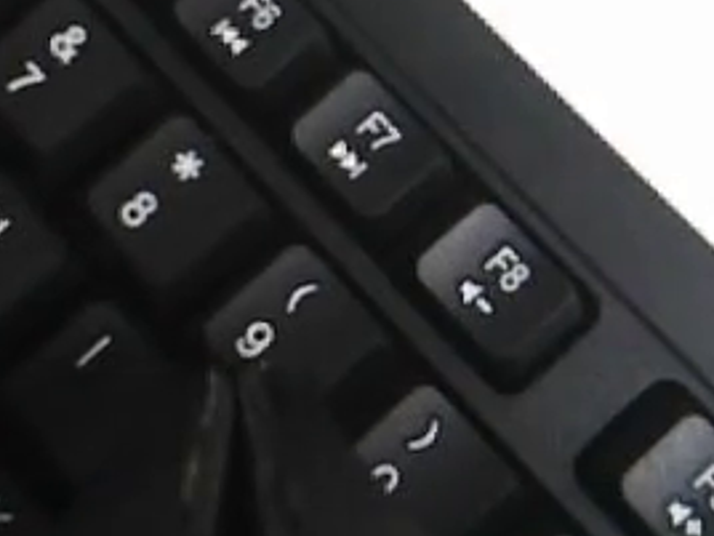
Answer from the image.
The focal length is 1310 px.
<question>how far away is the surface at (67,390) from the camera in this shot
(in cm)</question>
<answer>13.4 cm.</answer>
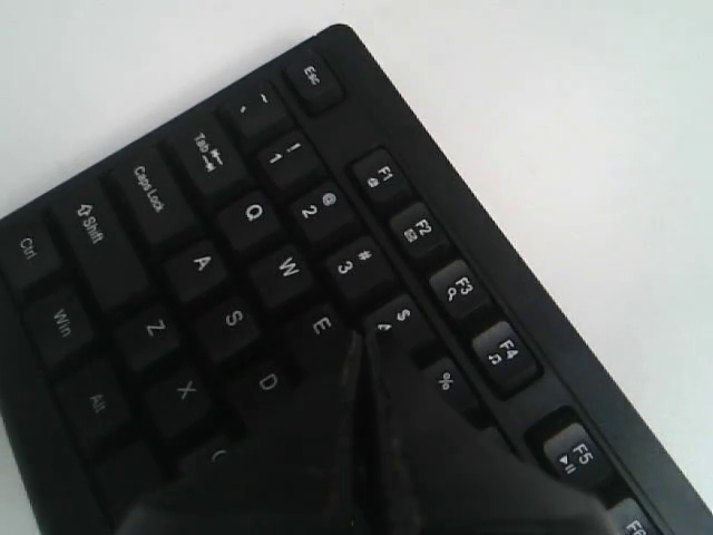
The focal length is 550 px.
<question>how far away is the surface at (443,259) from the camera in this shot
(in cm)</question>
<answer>14.8 cm.</answer>
